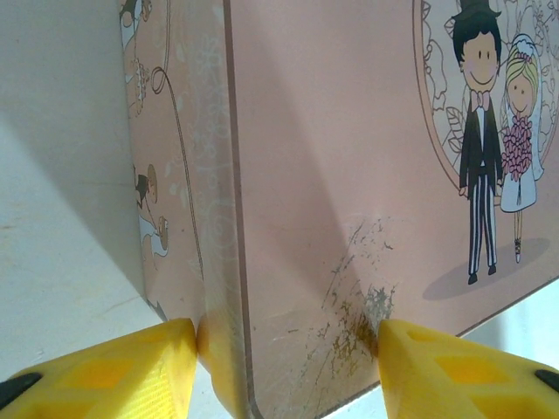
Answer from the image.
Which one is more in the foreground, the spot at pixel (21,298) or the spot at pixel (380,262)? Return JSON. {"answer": "spot at pixel (380,262)"}
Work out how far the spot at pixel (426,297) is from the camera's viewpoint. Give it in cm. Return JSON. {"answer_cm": 10.5}
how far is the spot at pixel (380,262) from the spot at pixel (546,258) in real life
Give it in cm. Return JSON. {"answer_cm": 11.5}
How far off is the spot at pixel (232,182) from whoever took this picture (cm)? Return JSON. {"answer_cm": 6.7}
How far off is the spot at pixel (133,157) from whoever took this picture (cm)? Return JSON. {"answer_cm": 12.7}
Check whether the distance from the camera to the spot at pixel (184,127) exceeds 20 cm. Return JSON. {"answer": false}
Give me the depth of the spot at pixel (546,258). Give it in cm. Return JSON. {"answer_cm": 15.6}
